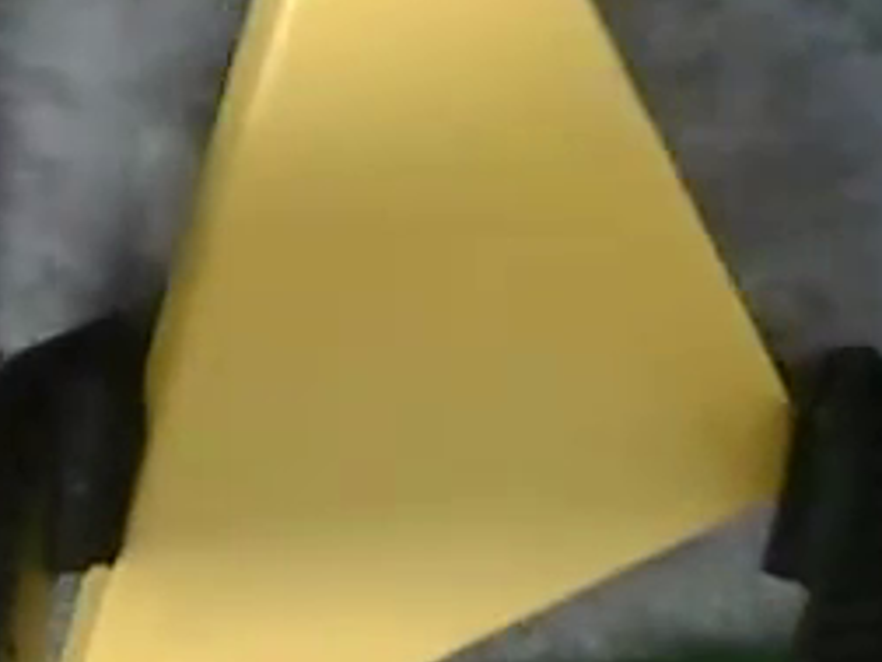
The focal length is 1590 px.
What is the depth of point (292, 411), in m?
0.111
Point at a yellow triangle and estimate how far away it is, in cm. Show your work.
Location: (467, 376)
Opposite edges: (189, 230), (781, 400)
Apparent size = √((781 - 189)² + (400 - 230)²) = 616 px
Actual size ≈ 4.4 cm
Depth = focal length · actual size / apparent size = 1590 · 4.4 / 616 = 11.4 cm
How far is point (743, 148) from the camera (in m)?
0.111
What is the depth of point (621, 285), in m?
0.108
